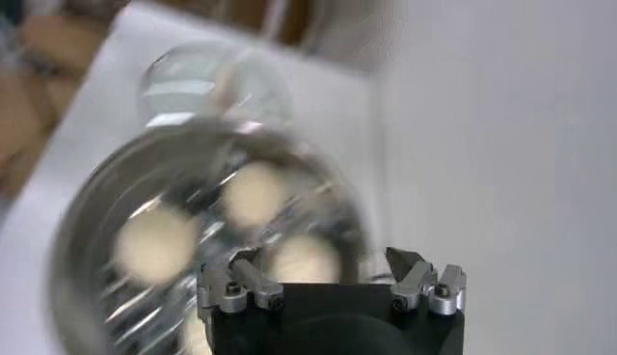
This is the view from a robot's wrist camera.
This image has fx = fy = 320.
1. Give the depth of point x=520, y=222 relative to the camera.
36.9 cm
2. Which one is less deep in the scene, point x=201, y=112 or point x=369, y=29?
point x=201, y=112
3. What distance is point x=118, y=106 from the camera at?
54.2 cm
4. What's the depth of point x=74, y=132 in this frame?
50.3 cm
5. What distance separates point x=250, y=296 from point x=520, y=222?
35.1 cm
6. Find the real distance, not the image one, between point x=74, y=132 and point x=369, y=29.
82.8 cm
